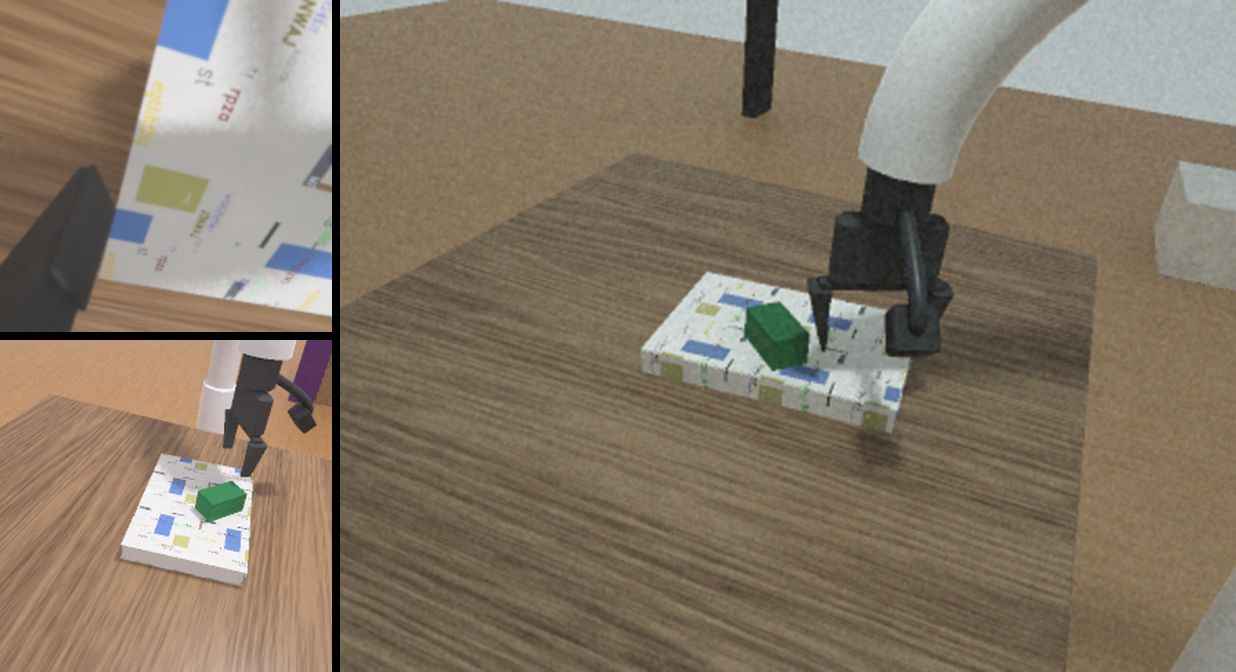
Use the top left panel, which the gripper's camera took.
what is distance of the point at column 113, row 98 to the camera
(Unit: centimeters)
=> approximately 17.2 cm
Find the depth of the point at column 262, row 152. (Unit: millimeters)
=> approximately 144 mm
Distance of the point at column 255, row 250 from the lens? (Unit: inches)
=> approximately 7.4 in
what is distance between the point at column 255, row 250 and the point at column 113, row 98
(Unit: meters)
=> approximately 0.084 m
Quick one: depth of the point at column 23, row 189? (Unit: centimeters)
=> approximately 22.2 cm
